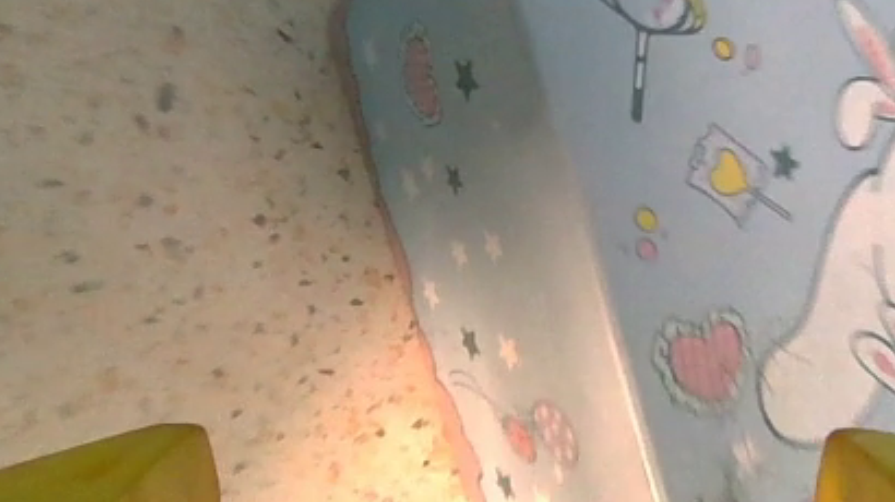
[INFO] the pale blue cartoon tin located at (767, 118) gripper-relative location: Right: 1.6 inches / up: 0.7 inches / forward: 2.2 inches.
